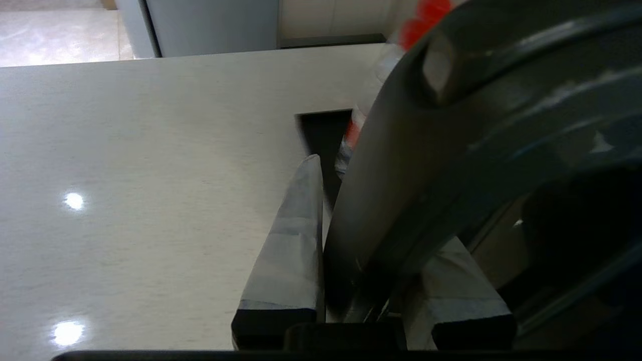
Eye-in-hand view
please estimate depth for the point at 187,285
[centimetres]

It's about 34.0 centimetres away.

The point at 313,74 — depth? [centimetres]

I'd estimate 58.5 centimetres.

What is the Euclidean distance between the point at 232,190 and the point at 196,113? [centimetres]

That's roughly 15.1 centimetres.

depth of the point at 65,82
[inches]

Looks like 18.7 inches.

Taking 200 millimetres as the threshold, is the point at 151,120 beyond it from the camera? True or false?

True

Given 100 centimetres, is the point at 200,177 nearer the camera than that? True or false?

True

